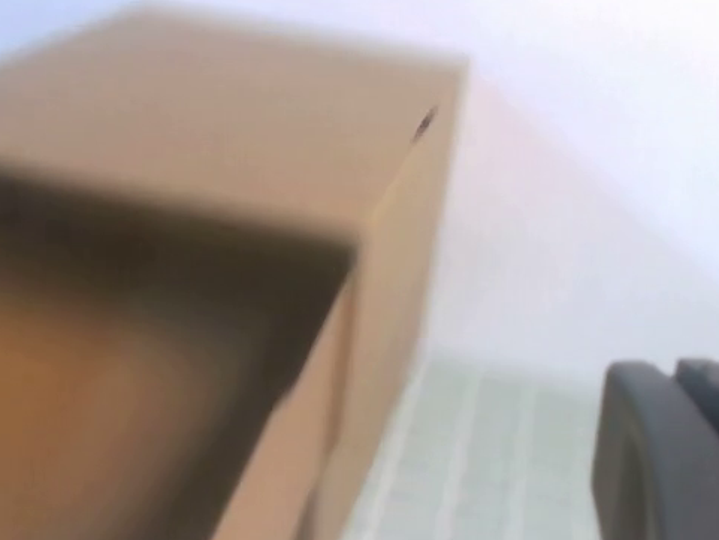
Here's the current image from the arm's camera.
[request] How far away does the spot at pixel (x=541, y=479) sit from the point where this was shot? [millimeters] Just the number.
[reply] 703
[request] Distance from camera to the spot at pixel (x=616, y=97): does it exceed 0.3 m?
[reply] Yes.
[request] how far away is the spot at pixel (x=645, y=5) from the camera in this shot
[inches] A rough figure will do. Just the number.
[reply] 23
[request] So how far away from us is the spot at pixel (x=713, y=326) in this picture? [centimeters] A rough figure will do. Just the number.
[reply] 71
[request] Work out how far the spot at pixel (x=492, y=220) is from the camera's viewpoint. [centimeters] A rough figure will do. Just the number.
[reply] 70
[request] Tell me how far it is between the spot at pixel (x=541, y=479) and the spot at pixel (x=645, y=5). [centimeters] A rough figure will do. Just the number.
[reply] 35
